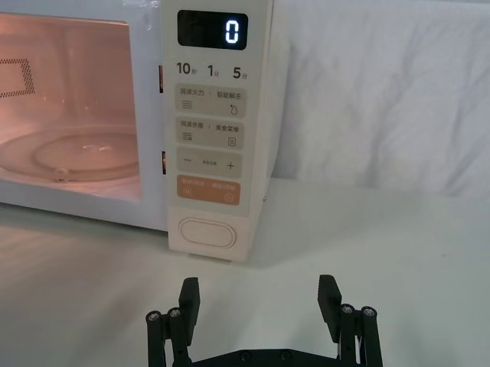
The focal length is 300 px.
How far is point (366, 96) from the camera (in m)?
0.542
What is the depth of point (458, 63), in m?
0.501
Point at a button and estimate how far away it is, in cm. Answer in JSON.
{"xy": [197, 231], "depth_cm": 29.3}
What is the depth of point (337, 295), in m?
0.156
